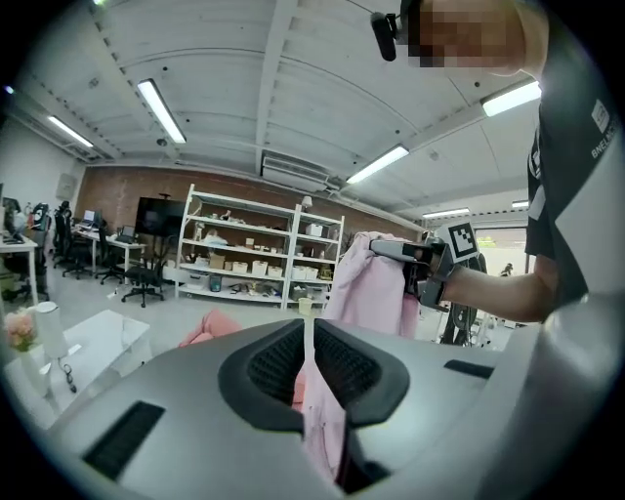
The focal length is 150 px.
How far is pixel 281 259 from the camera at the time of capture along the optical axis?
3525 millimetres

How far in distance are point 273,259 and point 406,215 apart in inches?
192.38

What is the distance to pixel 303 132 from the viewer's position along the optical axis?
214.0 cm

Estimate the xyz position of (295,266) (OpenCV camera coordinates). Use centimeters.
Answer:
(-39.5, 44.7, 329.4)

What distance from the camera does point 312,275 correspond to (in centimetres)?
317.6

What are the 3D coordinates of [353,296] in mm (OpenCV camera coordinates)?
(72, 91, 255)

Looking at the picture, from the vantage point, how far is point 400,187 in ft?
10.997

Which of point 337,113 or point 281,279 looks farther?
point 281,279

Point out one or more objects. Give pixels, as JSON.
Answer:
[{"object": "cloth", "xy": [313, 411]}]

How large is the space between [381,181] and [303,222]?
7.293ft

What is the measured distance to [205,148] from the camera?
255.5cm

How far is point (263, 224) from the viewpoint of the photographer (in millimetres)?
3457

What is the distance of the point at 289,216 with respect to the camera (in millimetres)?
3393

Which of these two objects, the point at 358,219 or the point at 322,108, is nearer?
the point at 322,108

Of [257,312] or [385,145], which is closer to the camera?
[385,145]

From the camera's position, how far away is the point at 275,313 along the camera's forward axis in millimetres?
2654

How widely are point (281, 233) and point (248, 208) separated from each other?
0.998 metres

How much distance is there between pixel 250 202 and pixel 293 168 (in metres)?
1.166
